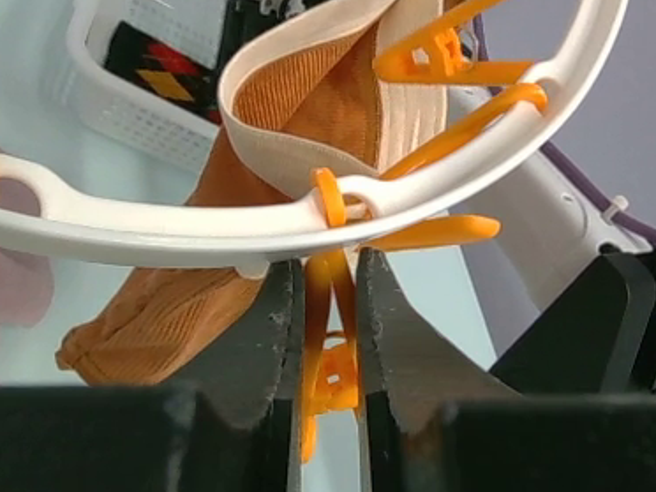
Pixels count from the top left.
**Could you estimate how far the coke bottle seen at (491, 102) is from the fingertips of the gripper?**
The camera can't see the coke bottle from here.

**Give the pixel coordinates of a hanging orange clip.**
(334, 367)

